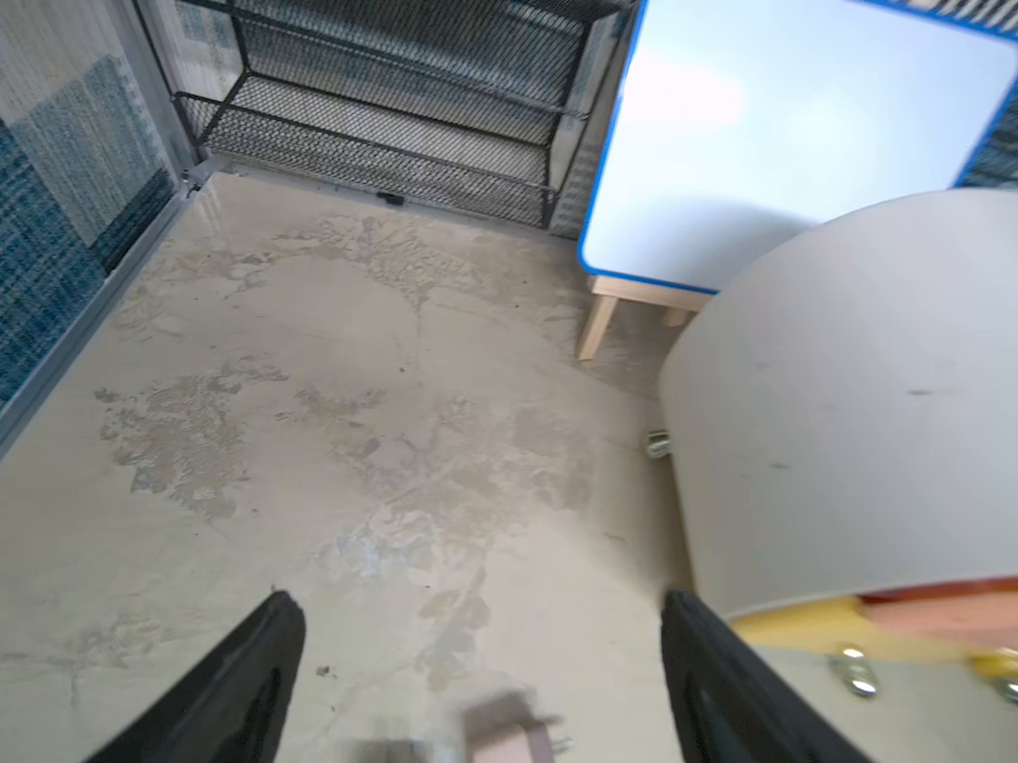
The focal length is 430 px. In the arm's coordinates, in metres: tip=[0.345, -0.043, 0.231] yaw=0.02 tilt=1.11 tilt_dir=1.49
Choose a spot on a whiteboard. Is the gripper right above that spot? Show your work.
Whiteboard: pixel (793, 112)
Where the gripper would land: (426, 674)
Error right in the picture ≈ 0.233 m
Error up in the picture ≈ 0.319 m
Picture right, in the arm's axes = (cos(yaw), sin(yaw)) = (cos(0.02), sin(0.02)) = (1.000, 0.020)
Picture up, in the arm's axes = (-sin(yaw), cos(yaw)) = (-0.020, 1.000)
Move = error right × picture right + error up × picture up = 0.233 × (1.000, 0.020) + 0.319 × (-0.020, 1.000) = (0.227, 0.324) m
Target = tip + move = (0.345, -0.043) + (0.227, 0.324) = (0.572, 0.281) m
Length of the move = √(0.227² + 0.324²) = 0.396 m
Lined up (within 0.02 m)? 0.396 ≥ 0.02, so no
